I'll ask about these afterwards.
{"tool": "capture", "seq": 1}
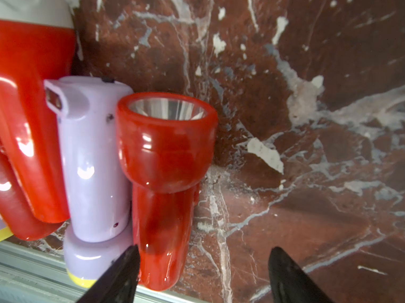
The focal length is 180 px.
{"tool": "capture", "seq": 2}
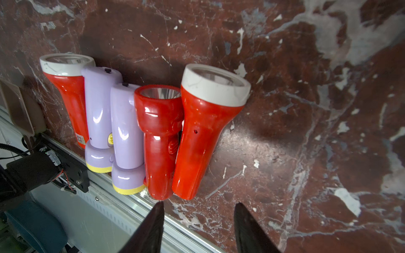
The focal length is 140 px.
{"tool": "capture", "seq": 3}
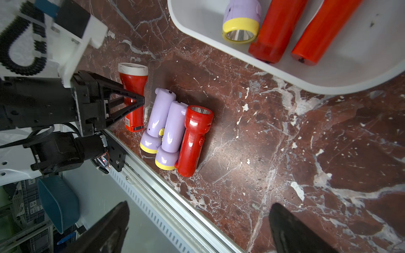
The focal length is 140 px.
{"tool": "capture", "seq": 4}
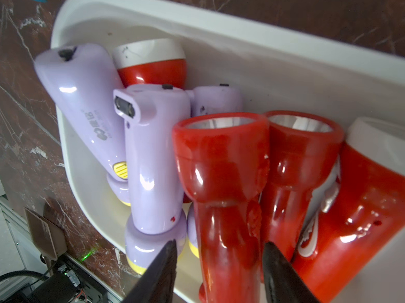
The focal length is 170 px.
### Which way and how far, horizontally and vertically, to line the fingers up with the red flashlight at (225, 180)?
0.3 centimetres right and 4.5 centimetres up

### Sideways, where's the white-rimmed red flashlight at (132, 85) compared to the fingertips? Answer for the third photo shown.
11.5 centimetres left

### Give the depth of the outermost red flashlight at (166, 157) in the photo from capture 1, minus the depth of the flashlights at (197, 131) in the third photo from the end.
-3.4 centimetres

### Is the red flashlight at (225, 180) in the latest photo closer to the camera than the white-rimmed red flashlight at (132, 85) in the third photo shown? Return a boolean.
true

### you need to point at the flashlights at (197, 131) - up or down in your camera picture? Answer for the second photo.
up

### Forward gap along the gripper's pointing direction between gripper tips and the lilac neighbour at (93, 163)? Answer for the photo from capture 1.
about 1.7 centimetres

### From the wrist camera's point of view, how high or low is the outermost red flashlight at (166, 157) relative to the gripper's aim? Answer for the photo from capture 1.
5.4 centimetres up

